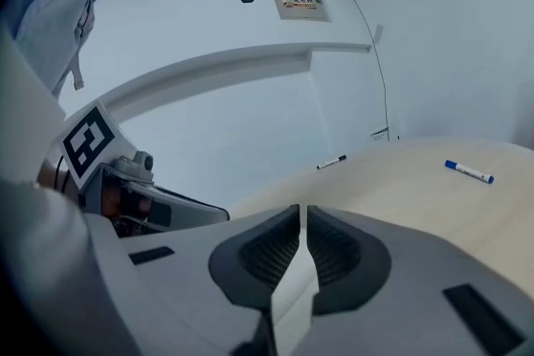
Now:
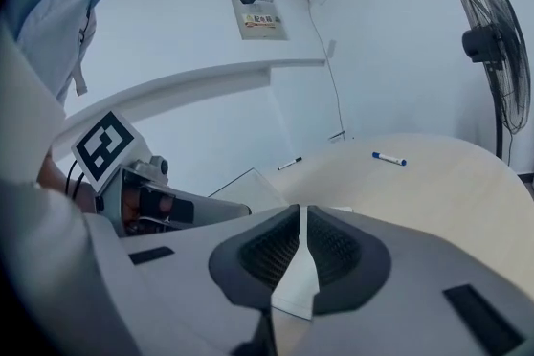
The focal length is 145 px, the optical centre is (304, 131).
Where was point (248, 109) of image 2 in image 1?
[285, 96]
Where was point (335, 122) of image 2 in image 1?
[380, 117]
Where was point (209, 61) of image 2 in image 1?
[243, 41]
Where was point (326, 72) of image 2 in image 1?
[373, 59]
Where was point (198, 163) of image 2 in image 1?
[228, 151]
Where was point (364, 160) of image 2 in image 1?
[434, 170]
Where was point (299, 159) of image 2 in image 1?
[342, 157]
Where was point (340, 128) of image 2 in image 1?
[384, 124]
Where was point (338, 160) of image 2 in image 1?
[397, 166]
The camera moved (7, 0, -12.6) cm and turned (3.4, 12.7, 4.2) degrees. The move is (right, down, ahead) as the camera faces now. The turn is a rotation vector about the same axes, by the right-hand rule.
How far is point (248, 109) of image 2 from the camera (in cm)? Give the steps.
Match in image 1: (285, 96)
Lens distortion: small
Without the rotation = (285, 96) rotated by (-3.4, -12.7, -4.2) degrees = (249, 106)
Disparity in y = 106 - 109 = -3 px, too small to triangulate
Depth by eye ~ 111.7 cm
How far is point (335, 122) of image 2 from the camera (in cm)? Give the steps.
Match in image 1: (380, 117)
Lens distortion: too large to triangulate
Depth by eye ~ 154.4 cm
